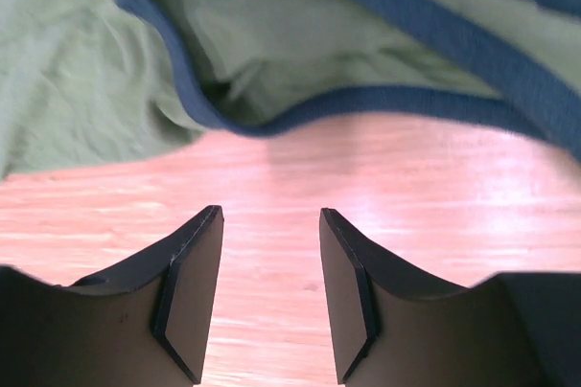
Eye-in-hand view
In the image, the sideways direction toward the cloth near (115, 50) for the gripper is left.
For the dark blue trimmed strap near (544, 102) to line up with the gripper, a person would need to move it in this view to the left.
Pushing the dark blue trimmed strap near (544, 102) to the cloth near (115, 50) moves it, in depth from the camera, farther
